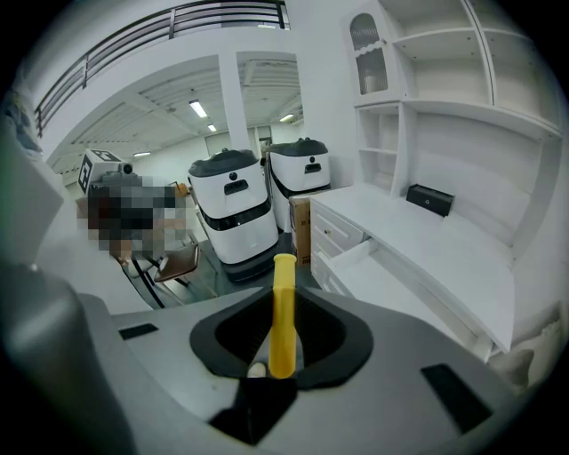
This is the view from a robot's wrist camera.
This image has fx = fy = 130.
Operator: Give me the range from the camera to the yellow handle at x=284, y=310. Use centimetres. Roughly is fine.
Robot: Approximately 10 centimetres.
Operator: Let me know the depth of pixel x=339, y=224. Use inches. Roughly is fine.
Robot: Approximately 22 inches.
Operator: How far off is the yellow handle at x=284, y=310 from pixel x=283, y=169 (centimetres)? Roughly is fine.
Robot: Approximately 110 centimetres.
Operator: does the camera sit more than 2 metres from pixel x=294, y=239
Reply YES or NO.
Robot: NO.
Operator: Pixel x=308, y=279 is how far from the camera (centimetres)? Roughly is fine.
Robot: Approximately 110 centimetres.
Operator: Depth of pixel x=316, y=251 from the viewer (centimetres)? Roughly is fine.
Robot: Approximately 86 centimetres.
